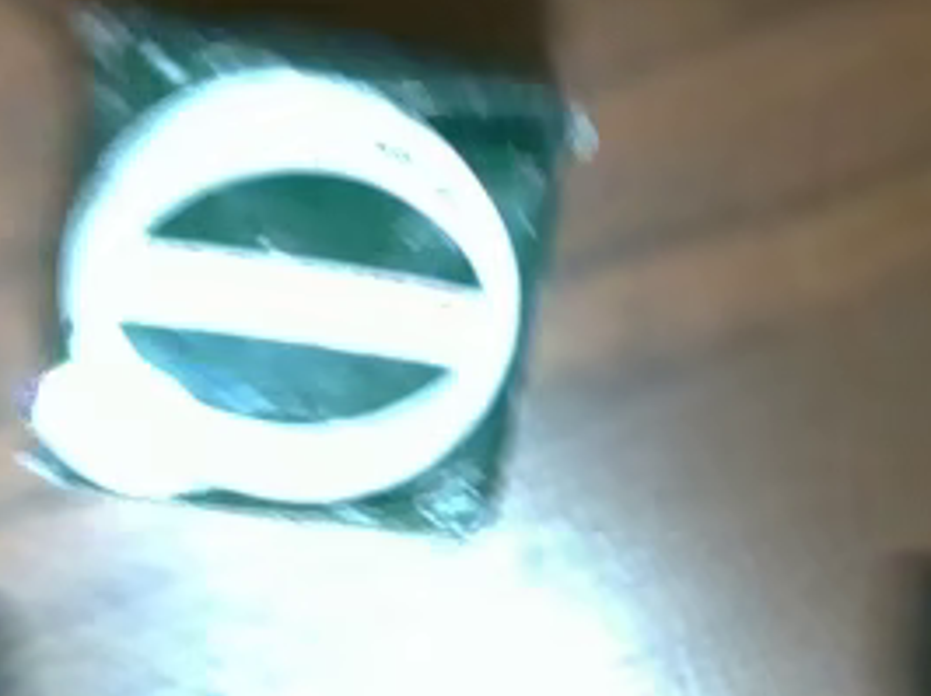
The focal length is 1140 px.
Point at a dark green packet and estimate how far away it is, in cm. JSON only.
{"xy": [309, 229], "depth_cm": 13.7}
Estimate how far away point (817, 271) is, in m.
0.175
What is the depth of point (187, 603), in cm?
18.1
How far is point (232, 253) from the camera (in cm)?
13.7
